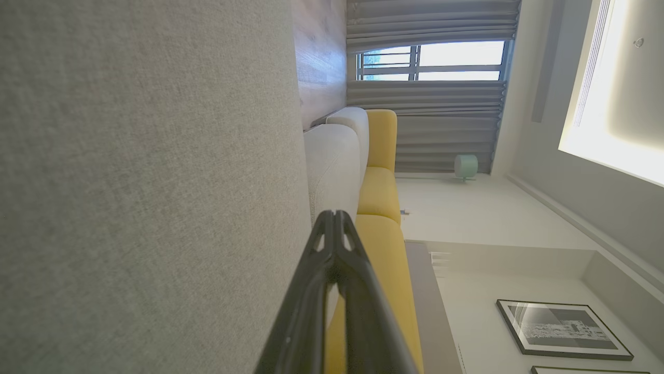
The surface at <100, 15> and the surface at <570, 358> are 2.09 m apart.
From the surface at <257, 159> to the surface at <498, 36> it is 3.86 m.
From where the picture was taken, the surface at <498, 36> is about 2.90 m away.
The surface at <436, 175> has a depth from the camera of 3.53 m.
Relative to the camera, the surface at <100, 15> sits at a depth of 0.09 m.
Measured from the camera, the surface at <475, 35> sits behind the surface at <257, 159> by 2.72 m.
